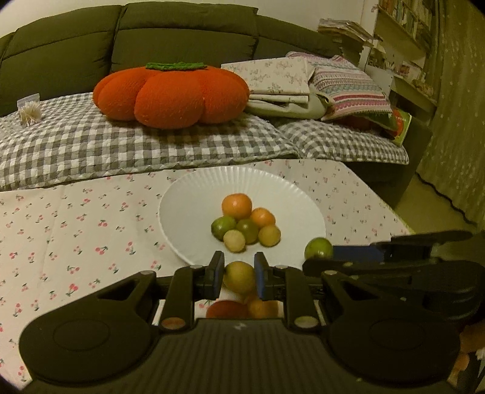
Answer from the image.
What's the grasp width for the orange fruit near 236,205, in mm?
40
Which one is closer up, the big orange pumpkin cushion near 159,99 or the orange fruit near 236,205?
orange fruit
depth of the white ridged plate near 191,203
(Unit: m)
0.299
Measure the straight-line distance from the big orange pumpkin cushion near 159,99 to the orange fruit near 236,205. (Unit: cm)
23.1
